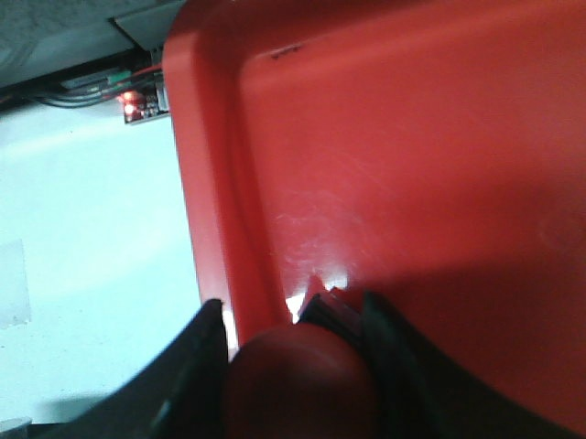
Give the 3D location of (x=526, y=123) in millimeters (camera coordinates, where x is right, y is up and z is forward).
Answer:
(95, 35, 183)

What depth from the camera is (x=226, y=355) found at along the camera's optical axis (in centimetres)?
10.5

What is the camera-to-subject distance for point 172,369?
0.264ft

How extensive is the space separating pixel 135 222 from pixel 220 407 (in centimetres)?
13.3

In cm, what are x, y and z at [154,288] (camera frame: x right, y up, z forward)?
(-6.2, -3.6, 20.6)

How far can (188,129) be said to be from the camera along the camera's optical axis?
181 millimetres

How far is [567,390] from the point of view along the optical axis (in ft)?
0.54

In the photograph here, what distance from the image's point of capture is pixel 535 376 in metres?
0.17

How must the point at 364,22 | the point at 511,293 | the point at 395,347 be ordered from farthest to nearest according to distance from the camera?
1. the point at 364,22
2. the point at 511,293
3. the point at 395,347

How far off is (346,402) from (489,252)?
11.2 centimetres

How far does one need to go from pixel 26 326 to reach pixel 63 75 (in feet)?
0.41

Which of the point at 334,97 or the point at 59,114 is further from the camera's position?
the point at 59,114

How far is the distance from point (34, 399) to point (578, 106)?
0.875ft

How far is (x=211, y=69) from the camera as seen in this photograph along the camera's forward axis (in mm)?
192

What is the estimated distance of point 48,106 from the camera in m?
0.23

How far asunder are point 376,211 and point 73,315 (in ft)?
0.48

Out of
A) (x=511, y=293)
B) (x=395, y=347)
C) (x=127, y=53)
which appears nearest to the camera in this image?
(x=395, y=347)

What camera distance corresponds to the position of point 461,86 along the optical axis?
0.19 m

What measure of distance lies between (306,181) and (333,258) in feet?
0.12

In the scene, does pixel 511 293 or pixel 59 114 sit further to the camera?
pixel 59 114

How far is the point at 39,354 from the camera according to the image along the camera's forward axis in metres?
0.21

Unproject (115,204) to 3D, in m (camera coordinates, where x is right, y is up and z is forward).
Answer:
(-0.084, 0.002, 0.217)

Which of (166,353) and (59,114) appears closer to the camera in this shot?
(166,353)
